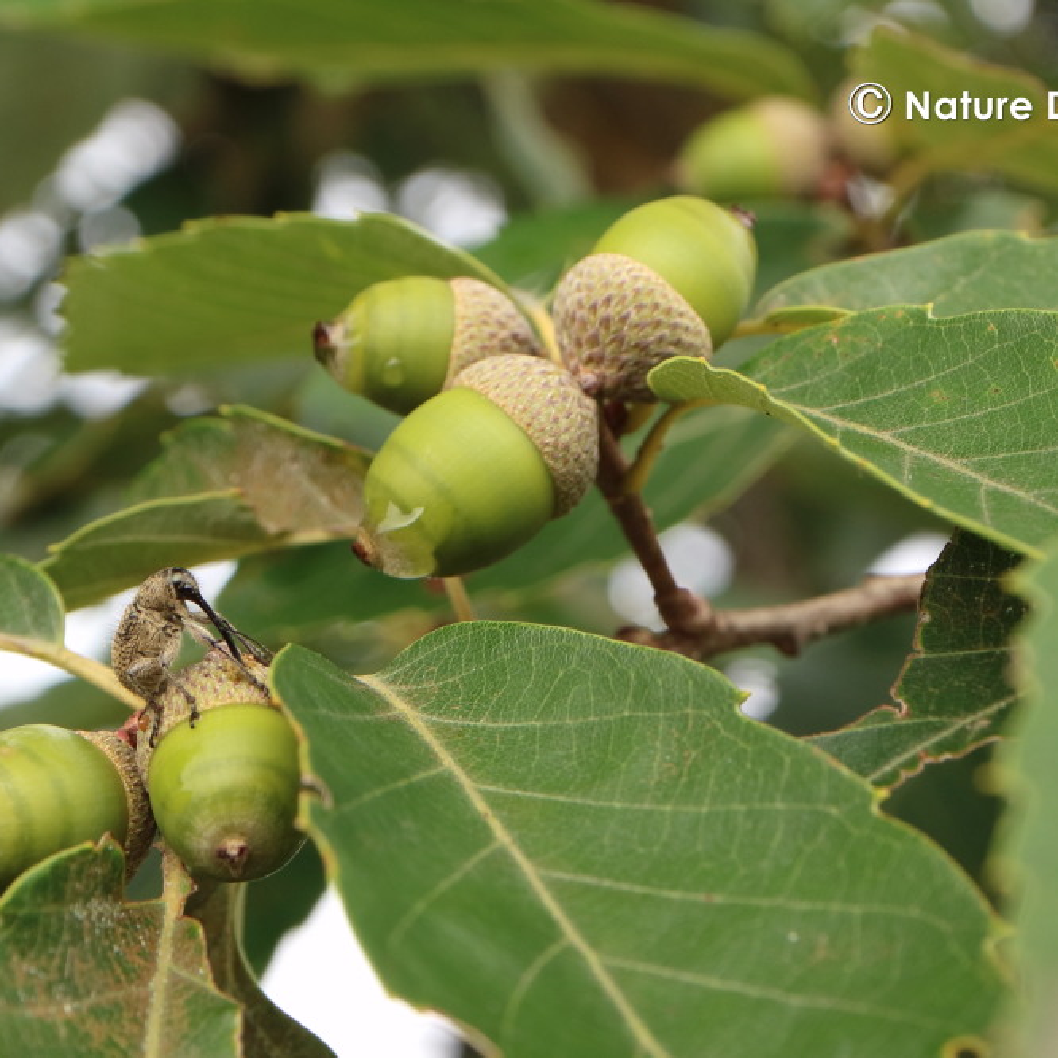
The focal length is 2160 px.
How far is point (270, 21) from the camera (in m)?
0.264
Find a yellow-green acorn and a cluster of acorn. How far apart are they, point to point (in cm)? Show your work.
Yellow-green acorn: pixel (480, 467), depth ~ 16.4 cm
Cluster of acorn: pixel (520, 386), depth ~ 16.9 cm
Difference in the image plane ~ 0.7 cm
Depth difference = 16.9 - 16.4 = 0.5 cm
Distance = sqrt(difference in the image plane**2 + depth difference**2) = sqrt(0.7**2 + 0.5**2) = 0.9 cm
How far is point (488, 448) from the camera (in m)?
0.164
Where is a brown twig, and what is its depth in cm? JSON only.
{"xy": [731, 623], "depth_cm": 20.0}
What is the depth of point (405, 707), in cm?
16.4
